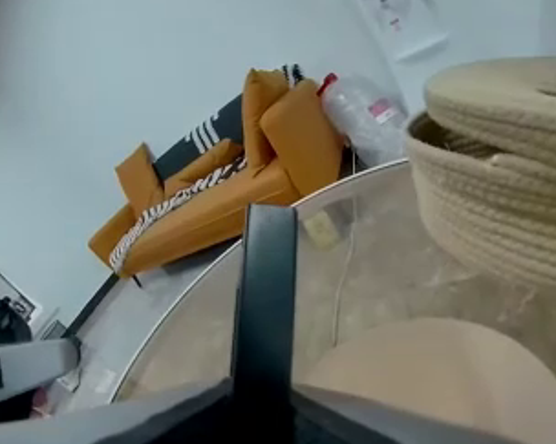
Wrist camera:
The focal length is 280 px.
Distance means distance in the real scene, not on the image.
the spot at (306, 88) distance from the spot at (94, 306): 260.2 centimetres
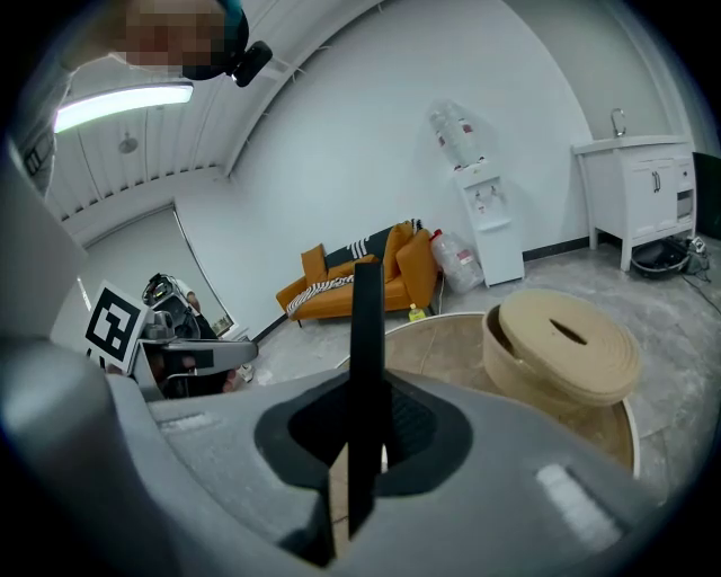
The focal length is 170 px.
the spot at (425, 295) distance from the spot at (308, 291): 140.1 centimetres
